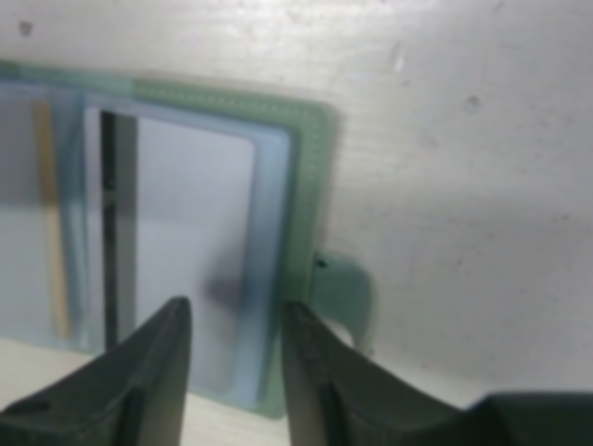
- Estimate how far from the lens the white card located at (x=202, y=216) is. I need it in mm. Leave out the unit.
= 156
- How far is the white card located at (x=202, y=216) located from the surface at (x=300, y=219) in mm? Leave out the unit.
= 30
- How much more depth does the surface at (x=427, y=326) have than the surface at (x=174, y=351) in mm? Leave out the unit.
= 50
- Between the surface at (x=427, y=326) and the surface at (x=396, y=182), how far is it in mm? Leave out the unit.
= 44
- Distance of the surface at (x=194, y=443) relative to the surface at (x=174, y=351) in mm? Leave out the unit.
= 107
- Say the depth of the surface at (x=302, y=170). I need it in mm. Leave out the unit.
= 150
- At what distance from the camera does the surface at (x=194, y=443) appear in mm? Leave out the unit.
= 195
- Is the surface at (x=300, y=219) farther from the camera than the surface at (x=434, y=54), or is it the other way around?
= surface at (x=300, y=219)
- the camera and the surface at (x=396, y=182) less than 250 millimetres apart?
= Yes.
